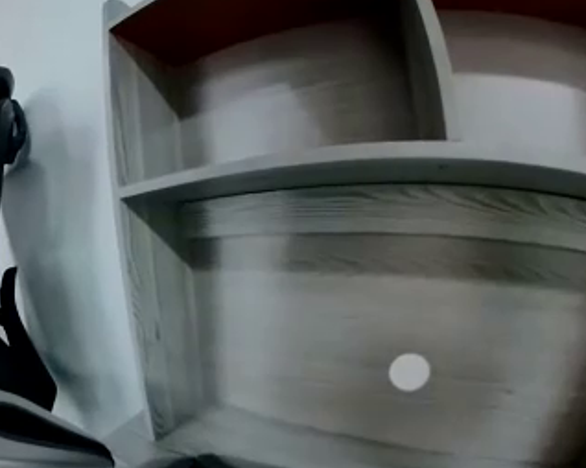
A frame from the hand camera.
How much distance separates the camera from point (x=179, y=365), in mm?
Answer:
349 mm
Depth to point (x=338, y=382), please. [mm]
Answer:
350 mm
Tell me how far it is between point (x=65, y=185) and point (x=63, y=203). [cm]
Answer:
4.1 cm
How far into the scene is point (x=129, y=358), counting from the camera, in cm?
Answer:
44.2 cm
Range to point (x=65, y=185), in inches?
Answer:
18.7 in
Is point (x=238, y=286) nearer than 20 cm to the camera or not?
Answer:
No
